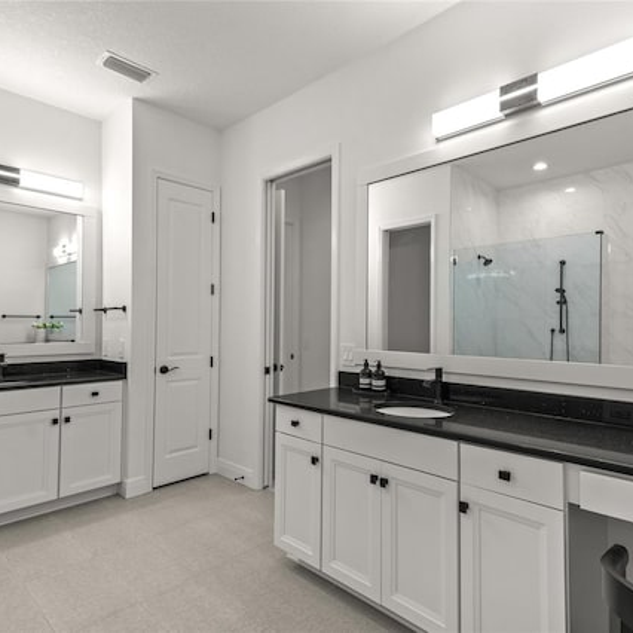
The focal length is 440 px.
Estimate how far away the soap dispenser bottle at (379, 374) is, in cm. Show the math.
Edges: (379, 360), (379, 391)
True size ≈ 17.4 cm
Size in pixels = 391 − 360 = 31 px
Distance from the camera = focal length × true size / size in pixels = 440 × 17.4 / 31 = 247.0 cm
